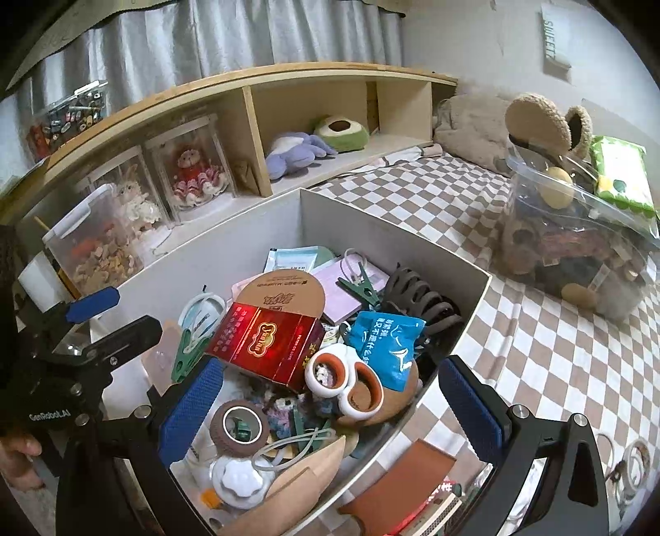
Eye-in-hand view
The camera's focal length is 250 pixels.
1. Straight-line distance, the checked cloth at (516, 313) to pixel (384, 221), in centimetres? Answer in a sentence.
Between the checked cloth at (516, 313) and pixel (384, 221), the distance is 24.4 centimetres.
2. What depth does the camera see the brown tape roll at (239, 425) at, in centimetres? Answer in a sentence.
The brown tape roll at (239, 425) lies at roughly 15.5 centimetres from the camera.
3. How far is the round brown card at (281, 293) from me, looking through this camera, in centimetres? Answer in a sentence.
The estimated depth of the round brown card at (281, 293) from the camera is 25.8 centimetres.
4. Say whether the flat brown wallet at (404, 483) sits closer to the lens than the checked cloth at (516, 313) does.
yep
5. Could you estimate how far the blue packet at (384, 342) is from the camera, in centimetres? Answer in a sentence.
The blue packet at (384, 342) appears at a camera distance of 20.6 centimetres.
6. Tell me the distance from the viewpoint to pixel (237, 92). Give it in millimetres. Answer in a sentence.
The depth of pixel (237, 92) is 356 millimetres.
